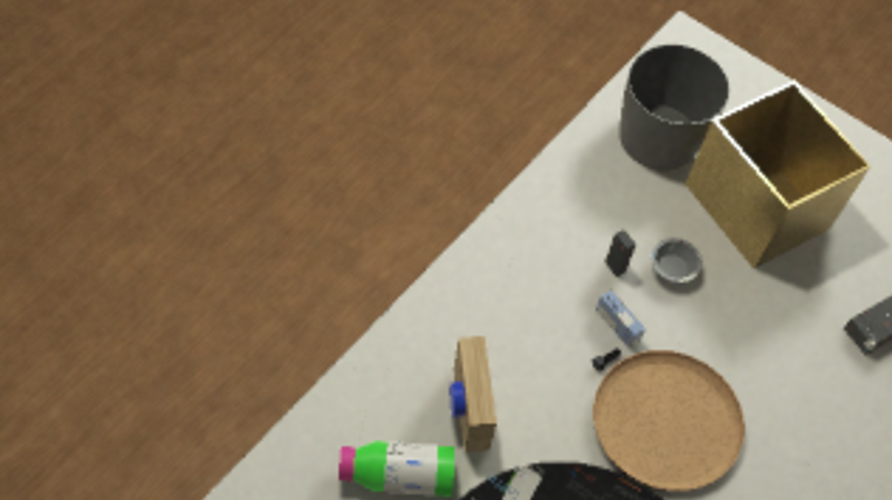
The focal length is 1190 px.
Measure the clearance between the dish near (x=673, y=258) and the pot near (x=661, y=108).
~9.1 centimeters.
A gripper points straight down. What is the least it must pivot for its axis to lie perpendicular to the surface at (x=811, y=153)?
~90°.
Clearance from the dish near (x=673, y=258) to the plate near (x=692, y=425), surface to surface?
~7.4 centimeters.
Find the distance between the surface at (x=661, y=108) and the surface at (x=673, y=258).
~18.9 centimeters.
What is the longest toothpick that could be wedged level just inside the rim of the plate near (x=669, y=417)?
~13.9 centimeters.
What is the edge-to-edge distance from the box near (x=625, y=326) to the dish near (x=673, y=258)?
~5.5 centimeters.
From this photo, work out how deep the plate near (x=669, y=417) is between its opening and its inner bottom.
~0.9 centimeters.
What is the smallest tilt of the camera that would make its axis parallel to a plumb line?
~32°.
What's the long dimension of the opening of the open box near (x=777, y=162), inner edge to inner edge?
~11.3 centimeters.
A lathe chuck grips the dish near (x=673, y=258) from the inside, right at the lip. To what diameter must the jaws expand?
~4.3 centimeters.
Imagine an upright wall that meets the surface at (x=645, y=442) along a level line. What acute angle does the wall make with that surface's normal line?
~0°.
